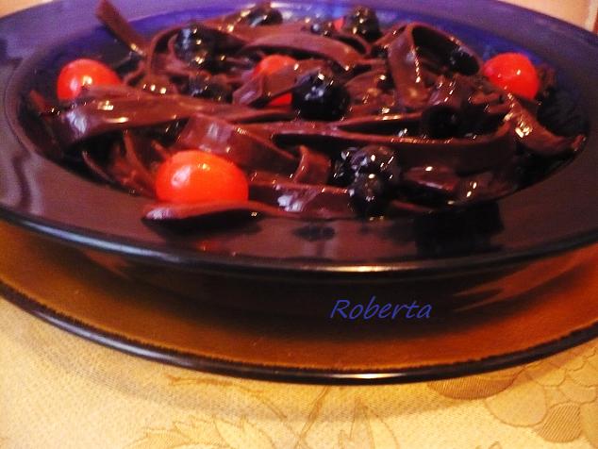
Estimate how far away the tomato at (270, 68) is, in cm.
21.7
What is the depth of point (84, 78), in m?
0.203
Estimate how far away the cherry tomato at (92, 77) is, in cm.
21.3
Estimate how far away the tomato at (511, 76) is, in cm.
23.2
